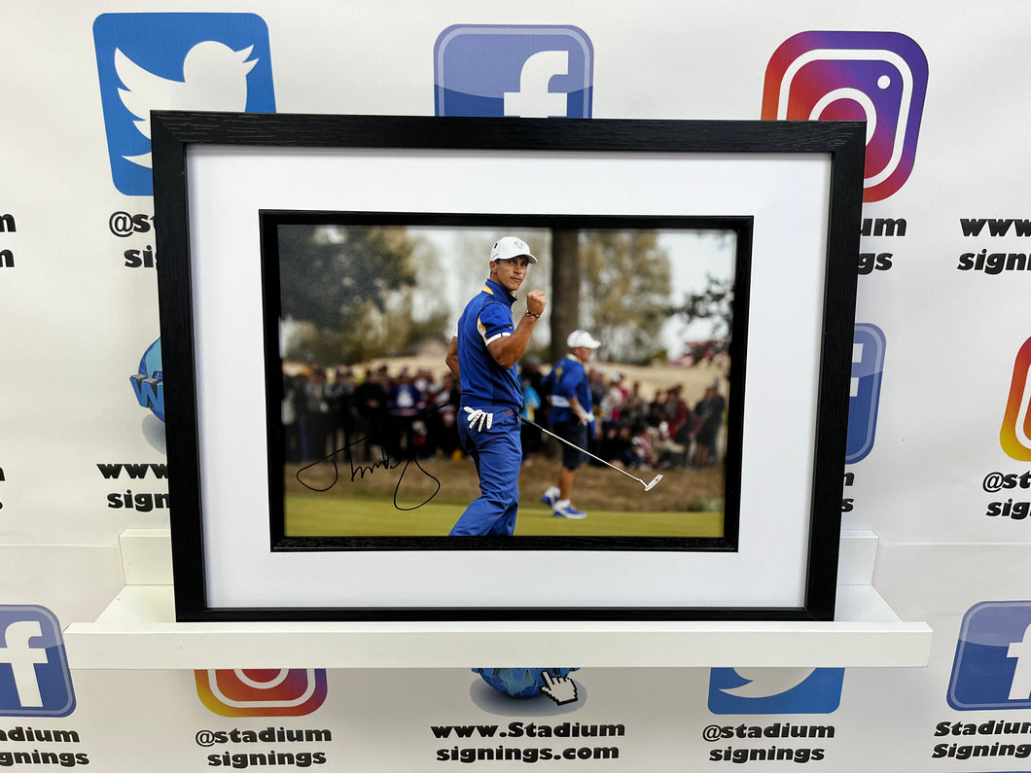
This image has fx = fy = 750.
Edge to edge, how wide is the black picture frame? Answer in centimeters. No need to be exact. 43 cm
I'm about to grab the framed photograph located at (384, 396). How wide is it? Answer in centimeters. No need to be exact. 45 cm
What is the longest dimension of the golf photograph located at (503, 376)? Answer in centimeters. No need to be exact. 32 cm
